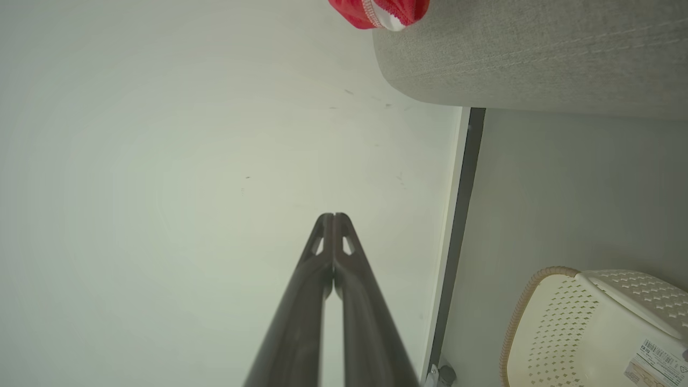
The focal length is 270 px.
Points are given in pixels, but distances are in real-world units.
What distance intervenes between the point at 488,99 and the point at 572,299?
33.6cm

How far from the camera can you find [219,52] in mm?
508

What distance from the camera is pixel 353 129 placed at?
0.600 meters

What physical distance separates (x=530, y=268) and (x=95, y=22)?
3.241 feet

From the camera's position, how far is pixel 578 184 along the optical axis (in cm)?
43.3

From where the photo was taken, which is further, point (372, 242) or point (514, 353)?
point (372, 242)

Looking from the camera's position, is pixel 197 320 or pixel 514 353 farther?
pixel 197 320

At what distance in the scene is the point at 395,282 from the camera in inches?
31.88

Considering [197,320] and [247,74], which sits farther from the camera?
[197,320]

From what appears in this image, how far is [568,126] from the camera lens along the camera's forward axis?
44.0cm

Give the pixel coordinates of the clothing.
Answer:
[381, 11]

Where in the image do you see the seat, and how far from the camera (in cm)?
(538, 54), 15.7 cm

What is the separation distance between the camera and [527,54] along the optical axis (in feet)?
0.537

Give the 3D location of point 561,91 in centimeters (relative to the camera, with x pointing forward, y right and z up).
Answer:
(17.6, 14.9, 8.2)

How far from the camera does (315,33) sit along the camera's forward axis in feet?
1.684

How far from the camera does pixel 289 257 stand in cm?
72.5

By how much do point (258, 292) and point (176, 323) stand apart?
0.276 meters

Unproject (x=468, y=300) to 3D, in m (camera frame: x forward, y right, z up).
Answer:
(0.784, 0.373, -0.272)

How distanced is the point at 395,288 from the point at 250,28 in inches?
29.83
